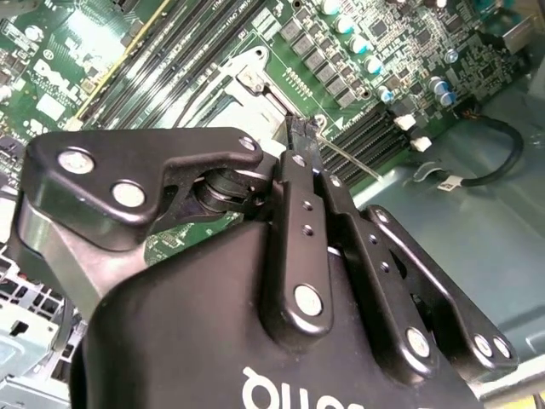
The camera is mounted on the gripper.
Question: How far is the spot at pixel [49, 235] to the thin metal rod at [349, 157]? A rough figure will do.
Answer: 19 cm

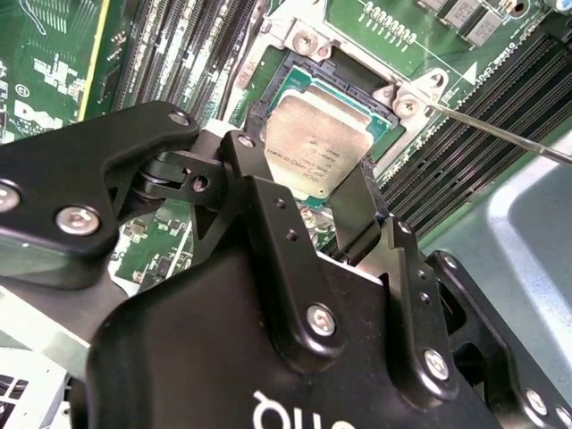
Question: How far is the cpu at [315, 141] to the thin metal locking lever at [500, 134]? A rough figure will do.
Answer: 7 cm

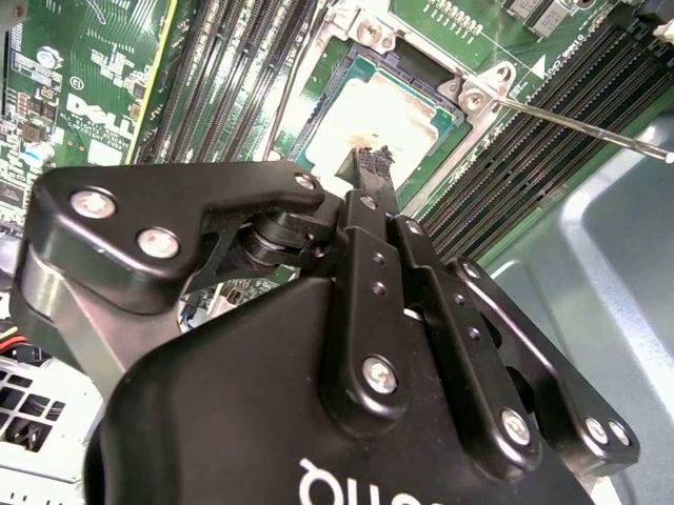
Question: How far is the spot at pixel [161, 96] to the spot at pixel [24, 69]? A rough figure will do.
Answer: 6 cm

